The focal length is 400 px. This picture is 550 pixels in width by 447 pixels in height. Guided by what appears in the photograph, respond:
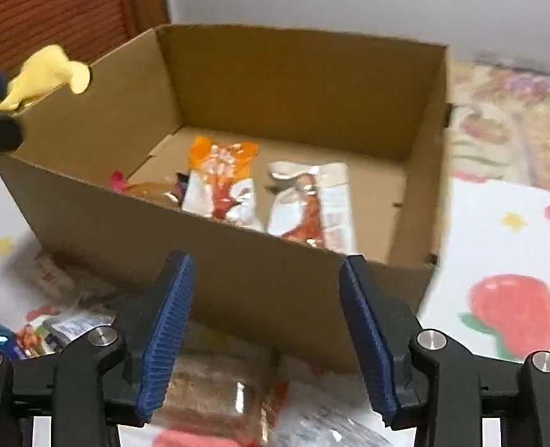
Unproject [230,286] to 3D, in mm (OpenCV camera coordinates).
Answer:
(-23, 33, 202)

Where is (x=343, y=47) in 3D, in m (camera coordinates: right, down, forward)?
(0.061, -0.153, 0.321)

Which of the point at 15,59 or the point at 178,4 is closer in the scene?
the point at 15,59

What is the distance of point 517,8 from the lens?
1.459 metres

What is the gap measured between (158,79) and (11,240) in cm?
23.2

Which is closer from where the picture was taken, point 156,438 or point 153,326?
point 153,326

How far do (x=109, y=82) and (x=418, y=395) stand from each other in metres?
0.363

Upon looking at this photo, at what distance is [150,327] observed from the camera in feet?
0.277

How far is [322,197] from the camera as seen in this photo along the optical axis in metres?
0.321

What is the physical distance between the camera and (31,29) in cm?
81.7

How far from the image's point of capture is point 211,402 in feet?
0.675

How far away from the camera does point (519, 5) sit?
1.446 meters

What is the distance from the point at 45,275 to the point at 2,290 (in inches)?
2.25

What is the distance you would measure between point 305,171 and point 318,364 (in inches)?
6.73

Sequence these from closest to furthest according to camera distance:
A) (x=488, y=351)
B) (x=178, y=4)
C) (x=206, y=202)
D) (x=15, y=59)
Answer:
(x=488, y=351) < (x=206, y=202) < (x=15, y=59) < (x=178, y=4)

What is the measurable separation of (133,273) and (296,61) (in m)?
0.238

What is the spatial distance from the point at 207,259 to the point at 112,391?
122 millimetres

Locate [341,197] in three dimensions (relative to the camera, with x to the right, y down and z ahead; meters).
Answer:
(0.055, -0.021, 0.323)

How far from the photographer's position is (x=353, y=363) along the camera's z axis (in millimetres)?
221

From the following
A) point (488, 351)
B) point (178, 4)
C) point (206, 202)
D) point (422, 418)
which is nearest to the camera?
point (422, 418)

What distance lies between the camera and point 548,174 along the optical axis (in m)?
0.758

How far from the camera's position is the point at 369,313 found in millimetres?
93
